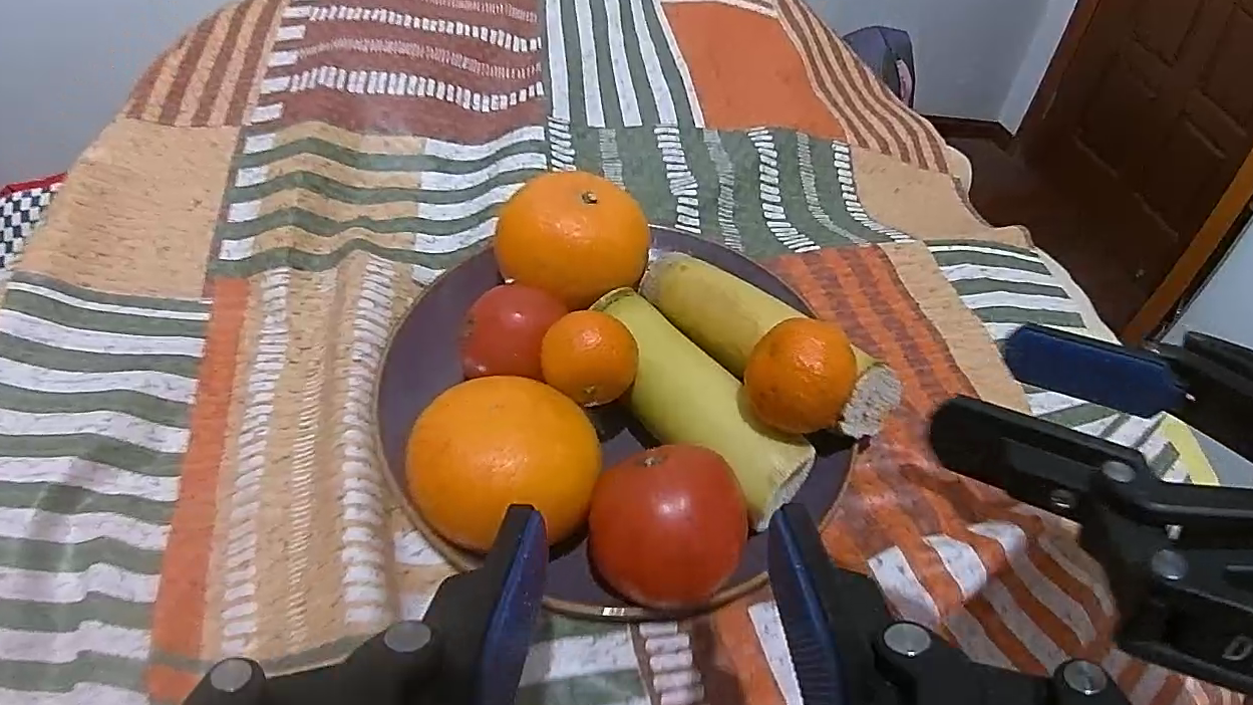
The small orange at (x=802, y=375), as compared with the dark plate at (x=420, y=339), is found further to the right in the image.
If the dark plate at (x=420, y=339) were picked up and set down at the big tomato at (x=668, y=527), it would have traveled across the image to the right.
Along the camera's depth axis, the dark plate at (x=420, y=339) relative to the big tomato at (x=668, y=527) is farther.
